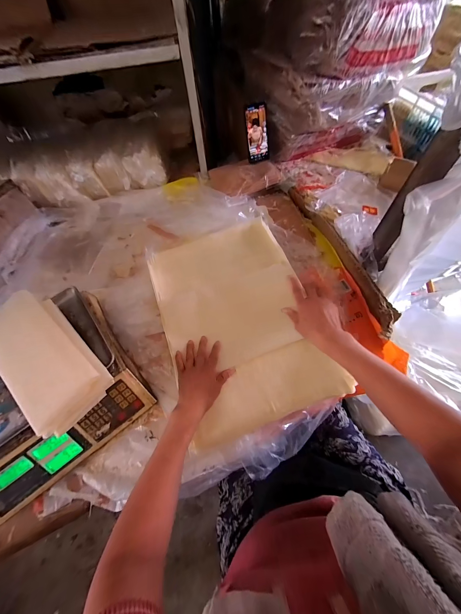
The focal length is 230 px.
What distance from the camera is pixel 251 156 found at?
0.790 m

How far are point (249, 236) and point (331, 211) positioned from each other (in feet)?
0.829

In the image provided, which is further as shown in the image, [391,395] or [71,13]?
[71,13]

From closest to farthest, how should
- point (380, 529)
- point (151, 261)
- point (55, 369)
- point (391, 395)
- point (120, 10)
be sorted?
point (380, 529)
point (391, 395)
point (55, 369)
point (151, 261)
point (120, 10)

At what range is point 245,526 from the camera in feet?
1.395

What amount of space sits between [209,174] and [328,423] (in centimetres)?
85.2

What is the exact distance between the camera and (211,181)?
792 mm

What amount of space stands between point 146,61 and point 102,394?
31.25 inches

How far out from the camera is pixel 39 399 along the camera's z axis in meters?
0.347

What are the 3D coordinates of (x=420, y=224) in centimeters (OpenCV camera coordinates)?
(29.6, -12.8, 35.2)

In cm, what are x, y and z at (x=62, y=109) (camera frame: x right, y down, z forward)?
(-89.7, -105.4, 121.1)

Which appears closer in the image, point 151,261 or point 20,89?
point 151,261

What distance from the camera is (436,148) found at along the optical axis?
350 mm

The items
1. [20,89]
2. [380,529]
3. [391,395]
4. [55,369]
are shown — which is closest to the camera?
[380,529]

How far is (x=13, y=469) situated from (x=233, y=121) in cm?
114.2

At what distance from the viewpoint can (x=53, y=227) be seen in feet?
2.530

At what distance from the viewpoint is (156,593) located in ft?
0.889

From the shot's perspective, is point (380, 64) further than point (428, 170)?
Yes

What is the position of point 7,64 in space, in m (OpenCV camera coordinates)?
(-0.499, -0.545, 0.508)

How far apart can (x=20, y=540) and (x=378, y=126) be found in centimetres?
153.5

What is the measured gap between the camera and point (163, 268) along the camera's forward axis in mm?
597

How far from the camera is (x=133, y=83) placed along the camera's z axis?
0.878 m

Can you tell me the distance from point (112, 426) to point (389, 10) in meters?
1.168
